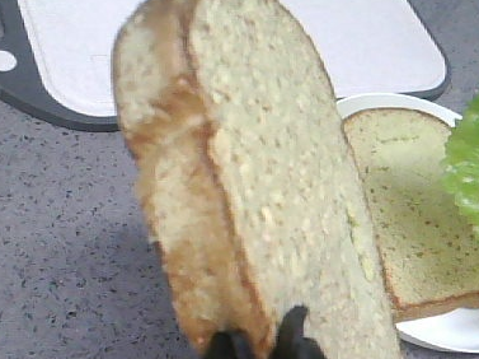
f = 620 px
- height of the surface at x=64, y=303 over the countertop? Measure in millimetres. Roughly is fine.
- about 0 millimeters
